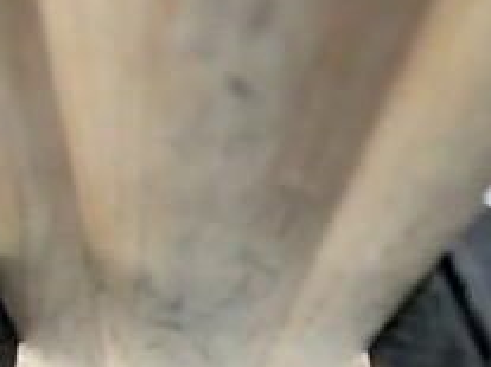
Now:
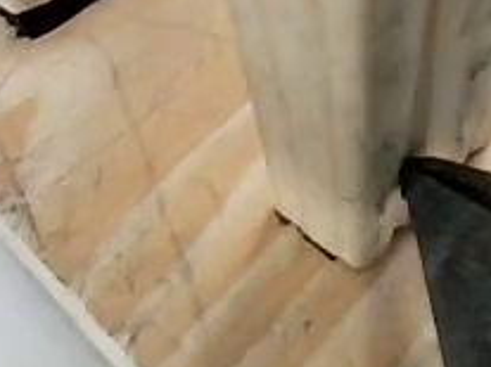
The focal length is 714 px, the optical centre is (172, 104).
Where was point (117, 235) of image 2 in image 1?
out of view
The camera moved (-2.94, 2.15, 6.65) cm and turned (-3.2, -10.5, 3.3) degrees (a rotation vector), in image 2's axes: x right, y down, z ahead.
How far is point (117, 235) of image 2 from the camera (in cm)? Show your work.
Match in image 1: out of view, so can't triangulate
Estimated depth: about 12.2 cm
